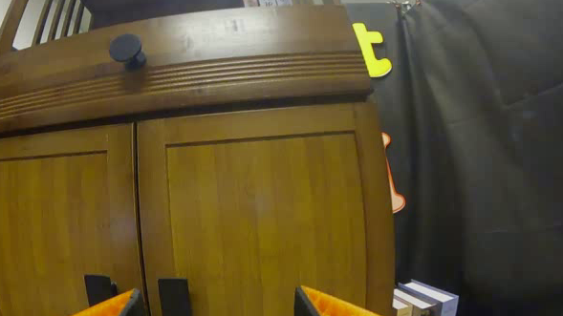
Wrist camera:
Compute the depth of the spot at pixel (317, 264) in camera coordinates. Give it in millimeters.
=> 309
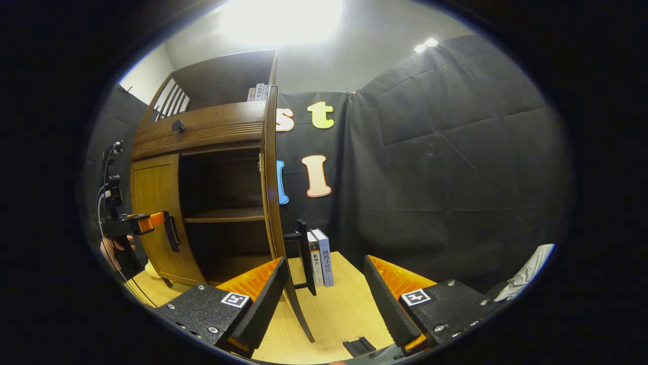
Compute the depth of the spot at pixel (354, 118) in camera coordinates. Give it in millimeters.
=> 1114
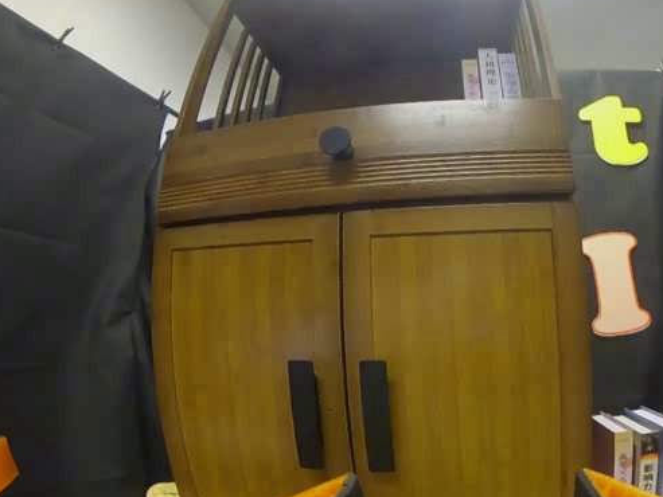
Compute the depth of the spot at pixel (262, 388) in camera coordinates. Give it in millimeters.
=> 493
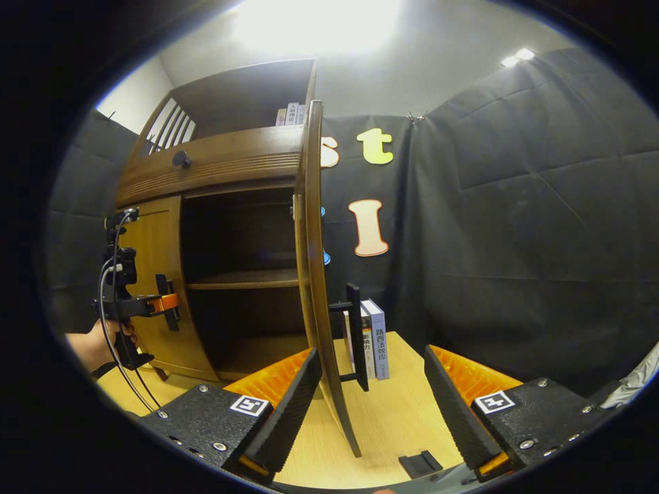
Compute the depth of the spot at pixel (276, 334) in camera coordinates. Give it in millimeters.
=> 773
